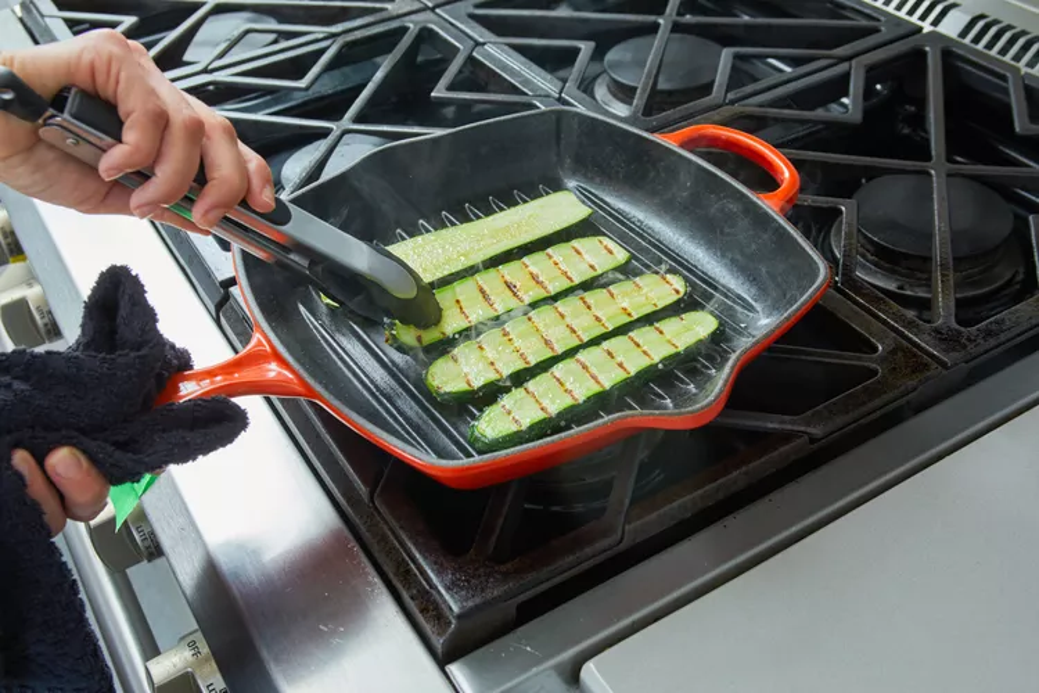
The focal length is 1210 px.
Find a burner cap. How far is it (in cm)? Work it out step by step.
Position in the image: (915, 215)
Edge pixels: (859, 208), (1013, 222)
Size in pixels = √((1013 − 859)² + (222 − 208)²) = 155 px
Actual size ≈ 9.6 cm
Distance = focal length × actual size ÷ size in pixels = 1210 × 9.6 ÷ 155 = 74.9 cm
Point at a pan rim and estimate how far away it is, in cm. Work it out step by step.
Position in the image: (588, 427)
Edge pixels: (297, 373), (820, 298)
Size in pixels = √((820 − 297)² + (373 − 298)²) = 528 px
Actual size ≈ 25.1 cm
Distance = focal length × actual size ÷ size in pixels = 1210 × 25.1 ÷ 528 = 57.5 cm
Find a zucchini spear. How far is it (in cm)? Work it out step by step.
Position in the image: (547, 333)
Edge pixels: (425, 383), (680, 277)
Size in pixels = √((680 − 425)² + (383 − 277)²) = 276 px
Actual size ≈ 15.9 cm
Distance = focal length × actual size ÷ size in pixels = 1210 × 15.9 ÷ 276 = 69.7 cm
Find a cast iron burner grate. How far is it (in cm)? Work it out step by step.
Position in the image: (607, 488)
Edge pixels: (374, 555), (934, 372)
Size in pixels = √((934 − 374)² + (555 − 372)²) = 589 px
Actual size ≈ 30.4 cm
Distance = focal length × actual size ÷ size in pixels = 1210 × 30.4 ÷ 589 = 62.5 cm
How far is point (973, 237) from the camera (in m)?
0.736
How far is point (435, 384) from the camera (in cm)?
66.9
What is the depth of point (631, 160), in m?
0.784
